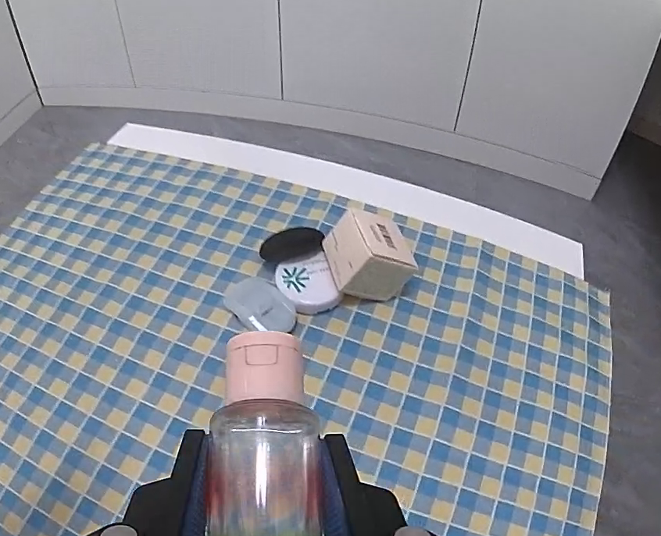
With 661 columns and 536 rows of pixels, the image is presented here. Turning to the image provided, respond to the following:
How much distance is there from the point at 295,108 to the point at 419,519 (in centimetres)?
118.6

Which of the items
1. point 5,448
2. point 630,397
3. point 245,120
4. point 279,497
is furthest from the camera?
point 245,120

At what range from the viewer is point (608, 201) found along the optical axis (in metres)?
1.25

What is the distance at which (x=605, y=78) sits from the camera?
3.151 ft

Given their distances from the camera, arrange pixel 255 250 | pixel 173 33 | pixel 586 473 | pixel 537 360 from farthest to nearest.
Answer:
pixel 173 33, pixel 255 250, pixel 537 360, pixel 586 473

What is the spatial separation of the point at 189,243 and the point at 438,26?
0.89 meters

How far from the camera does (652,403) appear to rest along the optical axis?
853 millimetres

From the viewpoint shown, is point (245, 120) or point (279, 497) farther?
point (245, 120)

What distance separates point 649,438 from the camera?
0.80 meters

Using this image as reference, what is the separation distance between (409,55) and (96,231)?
3.041 feet

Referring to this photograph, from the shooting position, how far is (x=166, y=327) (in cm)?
36.1

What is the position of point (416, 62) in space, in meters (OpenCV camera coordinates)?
(0.224, -0.506, 1.099)

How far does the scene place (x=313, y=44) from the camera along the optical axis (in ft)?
3.69

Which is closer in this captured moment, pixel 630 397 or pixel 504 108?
pixel 630 397

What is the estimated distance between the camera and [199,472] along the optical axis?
9.4cm

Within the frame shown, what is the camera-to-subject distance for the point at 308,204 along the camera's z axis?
459mm

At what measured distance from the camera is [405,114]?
1.22 m

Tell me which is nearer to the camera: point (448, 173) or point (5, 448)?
point (5, 448)

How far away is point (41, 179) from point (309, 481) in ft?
4.50

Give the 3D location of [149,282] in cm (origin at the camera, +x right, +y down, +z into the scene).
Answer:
(-15.2, 1.0, 38.8)

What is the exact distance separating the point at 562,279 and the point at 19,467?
19.25 inches

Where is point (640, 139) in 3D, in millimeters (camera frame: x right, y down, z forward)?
(1207, -523, 1531)

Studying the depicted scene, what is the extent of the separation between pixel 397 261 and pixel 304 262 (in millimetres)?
78
